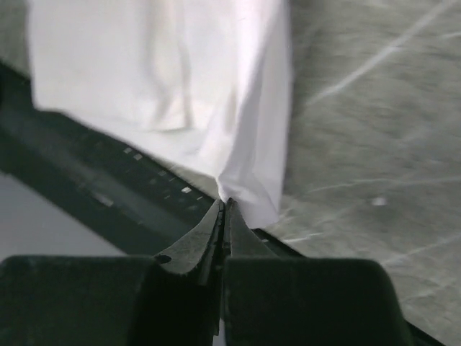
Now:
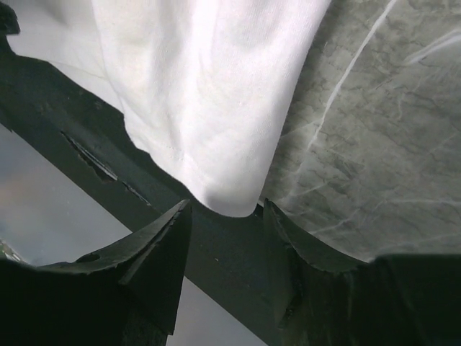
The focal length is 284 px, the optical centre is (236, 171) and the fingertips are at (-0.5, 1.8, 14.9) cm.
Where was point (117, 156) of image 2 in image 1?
[114, 186]
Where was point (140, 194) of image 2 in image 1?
[133, 215]
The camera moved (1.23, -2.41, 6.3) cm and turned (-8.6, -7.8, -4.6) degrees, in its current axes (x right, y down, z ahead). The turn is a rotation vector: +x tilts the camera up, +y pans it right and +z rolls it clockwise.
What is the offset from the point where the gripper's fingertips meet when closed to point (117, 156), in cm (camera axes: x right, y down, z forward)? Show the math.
Match in image 1: (114, 186)
Lens distortion: small
Corrected for the turn = (114, 186) rotated by (8.6, 7.8, 4.6) degrees = (158, 136)
Parallax in x = 158 - 117 = 41 px
Pixels from centre = 158 - 236 = -78 px
Depth = (focal length * move right - pixels from centre * move ahead) / parallax = (284 * 1.23 - (-78) * 6.3) / 41 = (349.32 - (-491.4)) / 41 = 840.72 / 41 = 20.5 cm
Right of the camera = (x - centre x) * depth / focal length = (117 - 236) * 20.5 / 284 = -8.6 cm
Down from the camera = (y - centre y) * depth / focal length = (156 - 171) * 20.5 / 284 = -1.1 cm
Offset = (right, down, depth) - fingertips = (-8.6, -1.1, 20.5) - (-0.5, 1.8, 14.9) = (-8.1, -2.9, 5.6) cm
Would the fingertips close on that exact spot? no
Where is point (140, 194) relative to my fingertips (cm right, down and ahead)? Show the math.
Match in image 1: (133, 215)
Lens distortion: small
Corrected for the turn = (133, 215) rotated by (8.6, 7.8, 4.6) degrees = (174, 165)
Parallax in x = 174 - 140 = 34 px
Pixels from centre = 174 - 236 = -62 px
Depth = (focal length * move right - pixels from centre * move ahead) / parallax = (284 * 1.23 - (-62) * 6.3) / 34 = (349.32 - (-390.6)) / 34 = 739.92 / 34 = 21.8 cm
Right of the camera = (x - centre x) * depth / focal length = (140 - 236) * 21.8 / 284 = -7.4 cm
Down from the camera = (y - centre y) * depth / focal length = (194 - 171) * 21.8 / 284 = 1.8 cm
Offset = (right, down, depth) - fingertips = (-7.4, 1.8, 21.8) - (-0.5, 1.8, 14.9) = (-6.9, 0.0, 6.9) cm
Would the fingertips close on that exact spot? no
